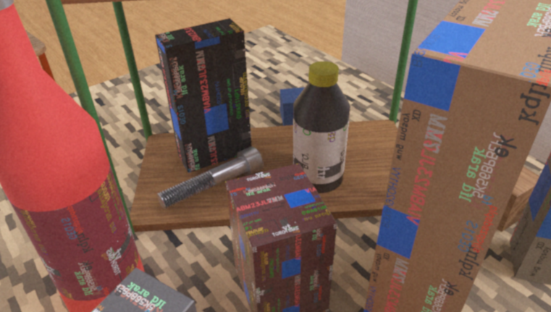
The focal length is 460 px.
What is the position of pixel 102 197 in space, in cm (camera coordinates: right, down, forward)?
(-13.1, 3.1, 34.3)

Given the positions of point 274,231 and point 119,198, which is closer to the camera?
point 274,231

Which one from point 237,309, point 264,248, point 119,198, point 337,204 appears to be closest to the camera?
point 264,248

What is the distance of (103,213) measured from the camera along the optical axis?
13.77 inches

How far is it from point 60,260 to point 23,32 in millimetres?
176

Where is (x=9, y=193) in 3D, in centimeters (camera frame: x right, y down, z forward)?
(-18.6, 2.6, 31.4)

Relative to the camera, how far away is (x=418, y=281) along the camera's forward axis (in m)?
0.281

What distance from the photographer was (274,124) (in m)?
0.654

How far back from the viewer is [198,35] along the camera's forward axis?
1.555ft

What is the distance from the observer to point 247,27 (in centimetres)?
287.1

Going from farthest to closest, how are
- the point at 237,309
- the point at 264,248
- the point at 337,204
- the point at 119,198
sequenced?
the point at 337,204, the point at 237,309, the point at 119,198, the point at 264,248

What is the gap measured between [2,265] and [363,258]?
37.4cm

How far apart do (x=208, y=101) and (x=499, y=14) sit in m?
0.339

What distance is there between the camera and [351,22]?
41.82 inches

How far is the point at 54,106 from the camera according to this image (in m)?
0.298

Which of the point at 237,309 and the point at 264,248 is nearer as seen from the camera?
the point at 264,248

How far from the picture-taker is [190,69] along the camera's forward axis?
1.572 feet

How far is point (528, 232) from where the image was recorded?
0.430 meters

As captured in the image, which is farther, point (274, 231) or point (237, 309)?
point (237, 309)

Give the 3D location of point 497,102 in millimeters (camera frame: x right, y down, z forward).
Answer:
(93, -22, 193)

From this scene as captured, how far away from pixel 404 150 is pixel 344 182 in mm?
310

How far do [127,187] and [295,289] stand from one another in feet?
0.905

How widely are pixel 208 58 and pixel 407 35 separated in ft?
0.806
